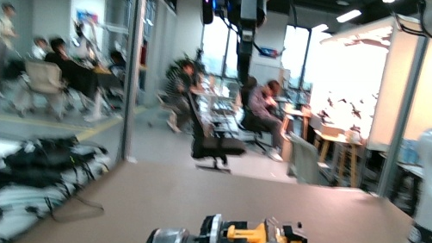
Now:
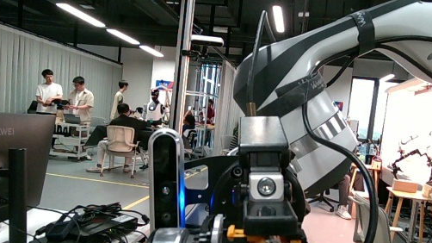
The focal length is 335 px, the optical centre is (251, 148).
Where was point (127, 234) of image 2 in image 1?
[90, 165]
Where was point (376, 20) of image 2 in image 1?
moved
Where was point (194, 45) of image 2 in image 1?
out of view
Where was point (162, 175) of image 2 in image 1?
moved
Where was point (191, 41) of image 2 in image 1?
out of view
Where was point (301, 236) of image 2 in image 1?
on the gripper
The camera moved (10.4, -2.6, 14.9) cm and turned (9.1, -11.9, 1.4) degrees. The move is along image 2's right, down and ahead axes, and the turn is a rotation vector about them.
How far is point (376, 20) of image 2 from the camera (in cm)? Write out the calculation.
In image 1: it moved, so can't triangulate
Depth ≈ 41.7 cm
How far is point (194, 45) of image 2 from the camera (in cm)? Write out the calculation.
In image 1: out of view, so can't triangulate
Depth ≈ 128.7 cm
